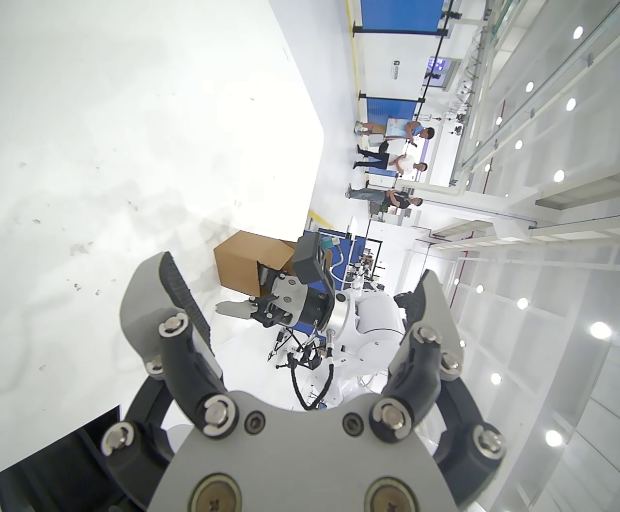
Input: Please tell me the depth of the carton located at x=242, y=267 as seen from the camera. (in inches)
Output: 15 in
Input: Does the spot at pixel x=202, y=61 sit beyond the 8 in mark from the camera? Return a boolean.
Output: true
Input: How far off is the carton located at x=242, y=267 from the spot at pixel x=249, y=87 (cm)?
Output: 28 cm
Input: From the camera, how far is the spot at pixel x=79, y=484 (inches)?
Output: 17 in
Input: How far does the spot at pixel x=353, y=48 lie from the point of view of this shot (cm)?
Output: 308 cm
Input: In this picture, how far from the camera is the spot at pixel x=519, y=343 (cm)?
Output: 435 cm
